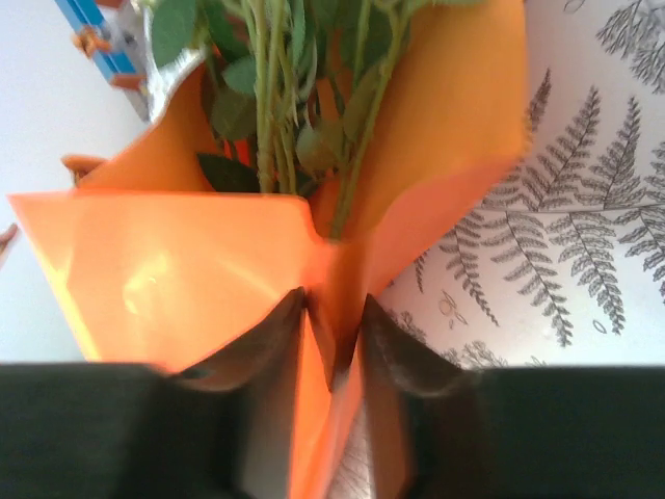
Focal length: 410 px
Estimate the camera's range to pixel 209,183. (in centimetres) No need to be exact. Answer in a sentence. Relative to the camera, pixel 209,183 sits at a depth of 23 centimetres.
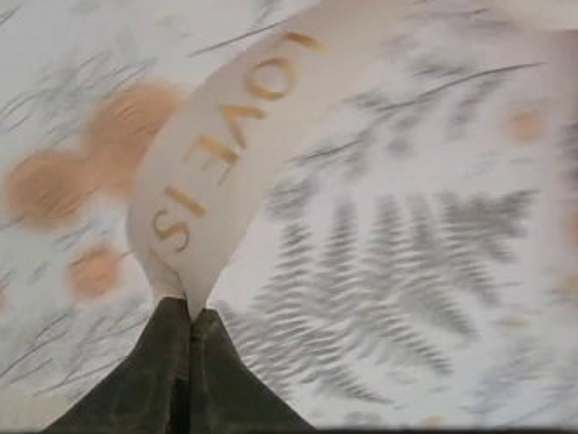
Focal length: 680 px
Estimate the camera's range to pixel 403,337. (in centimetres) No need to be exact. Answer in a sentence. Relative to the camera, pixel 403,337 sits at a depth of 31 centimetres.
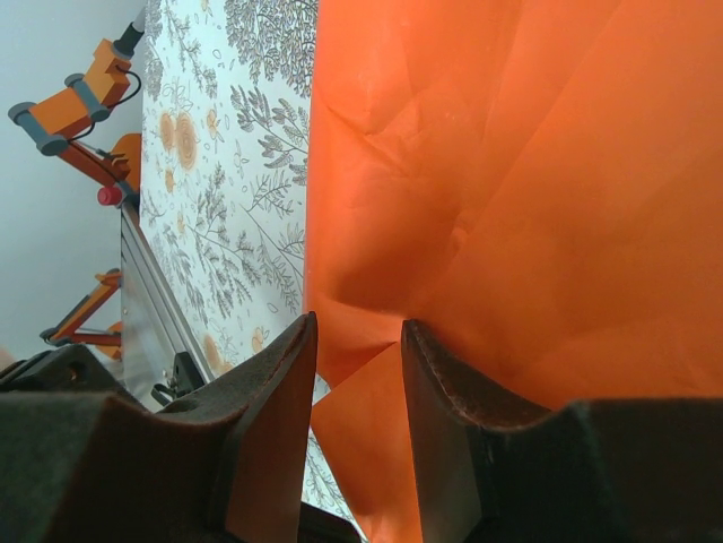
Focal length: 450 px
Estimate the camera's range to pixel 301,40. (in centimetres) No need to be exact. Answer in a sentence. Relative to the camera, pixel 301,40 sits at a depth of 19 centimetres.
